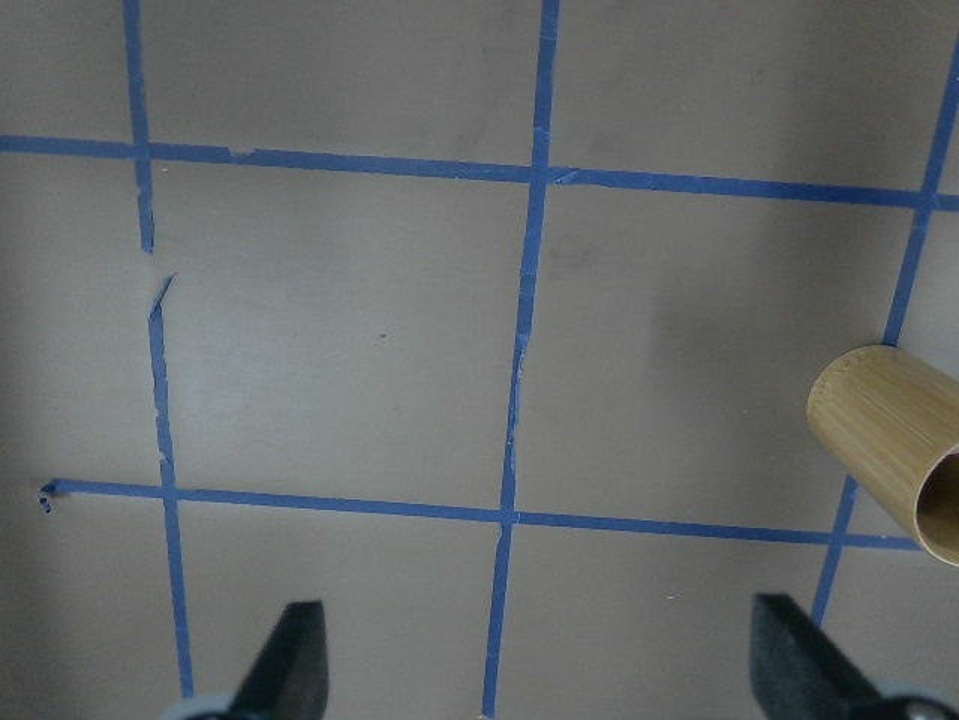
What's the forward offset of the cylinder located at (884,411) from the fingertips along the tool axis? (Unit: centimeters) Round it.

23 cm.

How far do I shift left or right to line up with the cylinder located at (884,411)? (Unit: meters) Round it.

0.21 m right.

